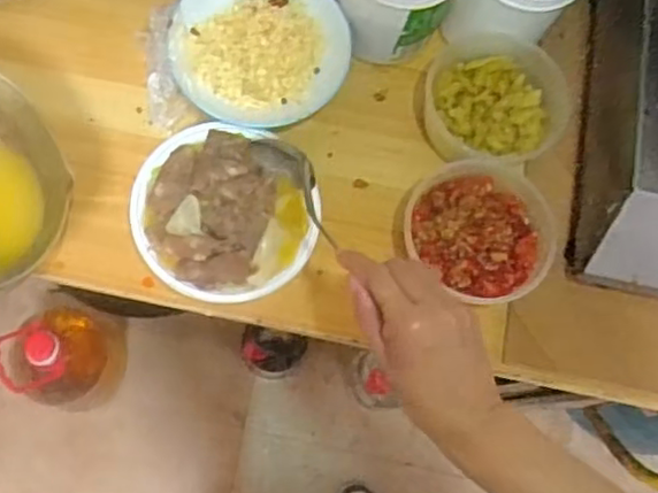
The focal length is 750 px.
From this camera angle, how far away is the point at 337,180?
74.5 cm

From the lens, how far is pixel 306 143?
29.44 inches

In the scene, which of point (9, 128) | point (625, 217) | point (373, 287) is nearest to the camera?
point (373, 287)

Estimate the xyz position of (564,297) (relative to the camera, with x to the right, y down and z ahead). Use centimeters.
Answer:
(21.4, 4.7, 72.6)

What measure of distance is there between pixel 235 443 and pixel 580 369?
2.611 ft

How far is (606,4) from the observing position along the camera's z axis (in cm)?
76.2

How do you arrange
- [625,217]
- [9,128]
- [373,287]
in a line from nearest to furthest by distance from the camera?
[373,287] < [9,128] < [625,217]

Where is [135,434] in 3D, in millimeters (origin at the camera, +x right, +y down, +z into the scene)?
(-350, 341, 1327)

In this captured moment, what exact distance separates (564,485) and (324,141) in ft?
1.34

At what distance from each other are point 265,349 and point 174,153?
0.58m

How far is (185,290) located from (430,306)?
0.866 feet

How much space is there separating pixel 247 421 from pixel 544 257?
2.713ft

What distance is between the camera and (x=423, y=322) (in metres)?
0.46

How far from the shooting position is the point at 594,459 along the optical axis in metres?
1.50

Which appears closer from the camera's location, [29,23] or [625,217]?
[625,217]

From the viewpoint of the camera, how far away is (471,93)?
75.2 cm

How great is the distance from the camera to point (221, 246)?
25.77 inches

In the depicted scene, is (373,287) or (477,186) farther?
(477,186)

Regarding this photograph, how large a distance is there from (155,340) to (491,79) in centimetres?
83.2

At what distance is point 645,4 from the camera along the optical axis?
684mm

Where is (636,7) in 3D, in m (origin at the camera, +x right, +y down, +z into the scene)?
(0.265, -0.209, 0.697)

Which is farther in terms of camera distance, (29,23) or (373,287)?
(29,23)

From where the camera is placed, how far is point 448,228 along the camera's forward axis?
70.5cm
